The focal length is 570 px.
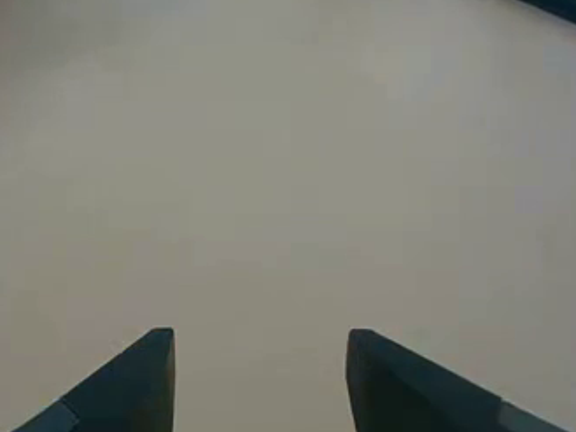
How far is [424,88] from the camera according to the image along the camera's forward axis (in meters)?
0.402

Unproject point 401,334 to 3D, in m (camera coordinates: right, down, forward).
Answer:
(0.045, 0.048, 0.235)

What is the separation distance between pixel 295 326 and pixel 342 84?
7.86 inches

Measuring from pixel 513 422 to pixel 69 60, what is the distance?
0.944ft

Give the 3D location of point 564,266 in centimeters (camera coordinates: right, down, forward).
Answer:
(13.9, 2.7, 30.7)

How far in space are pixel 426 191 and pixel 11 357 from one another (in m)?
0.225

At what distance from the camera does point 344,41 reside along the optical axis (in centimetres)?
41.7

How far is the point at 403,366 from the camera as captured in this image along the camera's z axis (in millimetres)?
89

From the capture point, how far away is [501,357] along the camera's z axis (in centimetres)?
24.5

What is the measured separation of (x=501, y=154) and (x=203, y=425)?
269 millimetres

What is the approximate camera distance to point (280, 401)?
193 mm

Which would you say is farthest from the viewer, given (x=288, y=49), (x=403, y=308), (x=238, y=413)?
(x=288, y=49)

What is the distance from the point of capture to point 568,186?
1.205ft

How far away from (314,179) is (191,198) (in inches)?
2.72

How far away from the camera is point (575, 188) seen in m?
0.368

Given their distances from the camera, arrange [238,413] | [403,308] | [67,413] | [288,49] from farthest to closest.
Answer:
1. [288,49]
2. [403,308]
3. [238,413]
4. [67,413]

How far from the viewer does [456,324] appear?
9.87 inches

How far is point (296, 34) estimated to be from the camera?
15.87 inches

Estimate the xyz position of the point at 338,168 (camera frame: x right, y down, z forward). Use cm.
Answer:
(2.5, -2.4, 30.4)

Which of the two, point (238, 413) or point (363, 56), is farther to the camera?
point (363, 56)

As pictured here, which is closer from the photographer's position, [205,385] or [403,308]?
[205,385]

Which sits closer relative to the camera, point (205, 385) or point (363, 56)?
point (205, 385)

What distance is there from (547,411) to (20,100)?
26.5 centimetres
